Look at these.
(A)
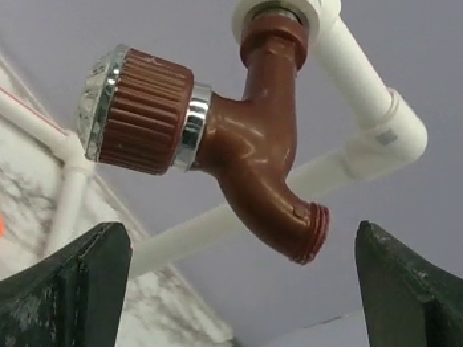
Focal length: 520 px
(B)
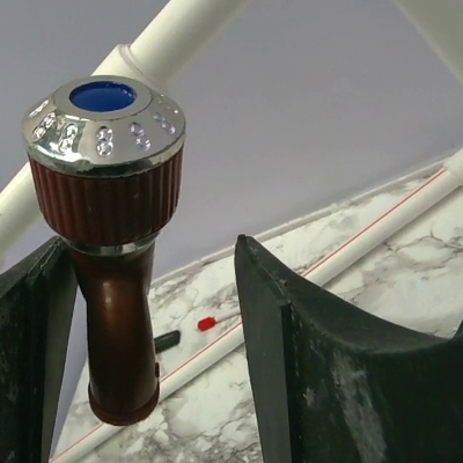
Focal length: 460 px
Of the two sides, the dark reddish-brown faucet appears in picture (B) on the left.
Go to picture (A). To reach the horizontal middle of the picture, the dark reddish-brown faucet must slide right.
